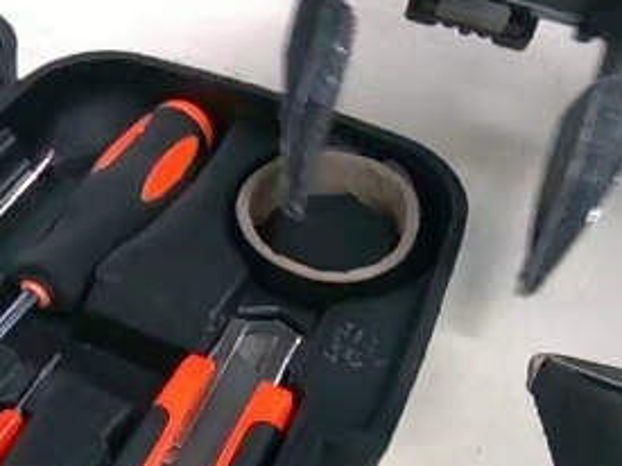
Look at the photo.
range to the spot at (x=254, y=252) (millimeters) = 231
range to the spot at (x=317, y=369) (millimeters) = 211
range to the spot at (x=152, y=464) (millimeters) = 188
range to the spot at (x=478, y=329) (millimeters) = 248
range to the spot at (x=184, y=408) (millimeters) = 199
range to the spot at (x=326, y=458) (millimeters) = 191
